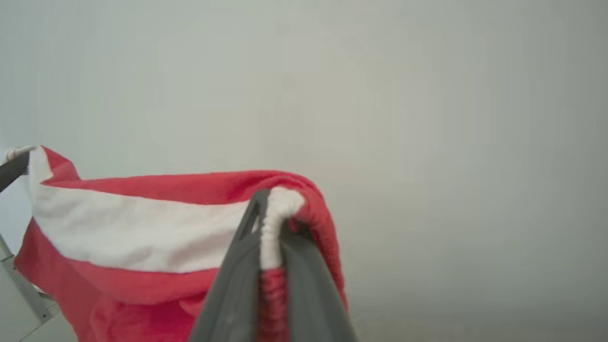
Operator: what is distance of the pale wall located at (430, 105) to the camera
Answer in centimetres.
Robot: Approximately 41.5 centimetres.
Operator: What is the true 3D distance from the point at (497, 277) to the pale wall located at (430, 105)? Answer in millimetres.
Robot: Straight line: 287 millimetres.
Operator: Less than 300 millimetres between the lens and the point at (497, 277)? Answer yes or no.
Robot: No.
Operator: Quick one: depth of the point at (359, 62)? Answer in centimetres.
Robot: Roughly 43.3 centimetres.
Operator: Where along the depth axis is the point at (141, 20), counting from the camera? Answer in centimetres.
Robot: I'd say 54.0 centimetres.
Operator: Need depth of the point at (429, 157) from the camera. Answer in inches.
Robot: About 17.0 inches.
